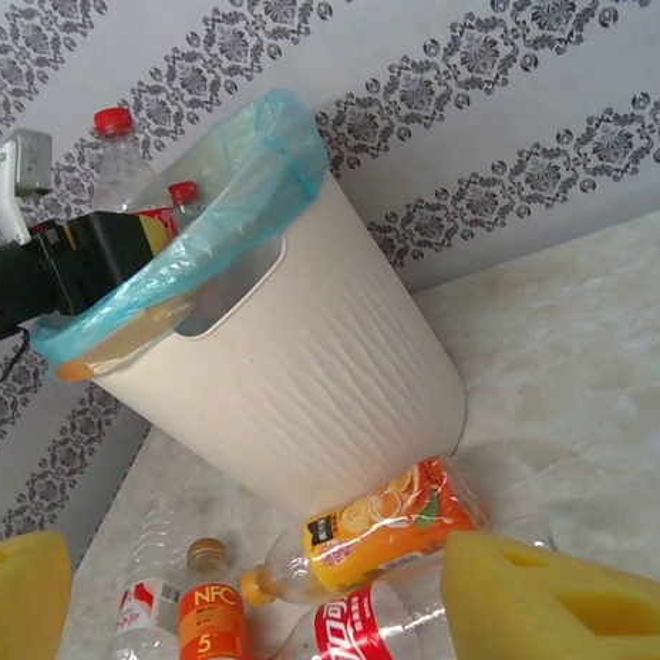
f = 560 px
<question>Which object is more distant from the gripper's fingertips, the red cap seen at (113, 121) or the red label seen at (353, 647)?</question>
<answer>the red cap</answer>
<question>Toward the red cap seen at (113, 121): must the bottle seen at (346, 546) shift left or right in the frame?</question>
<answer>left</answer>
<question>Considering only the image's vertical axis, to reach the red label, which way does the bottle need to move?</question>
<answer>down</answer>
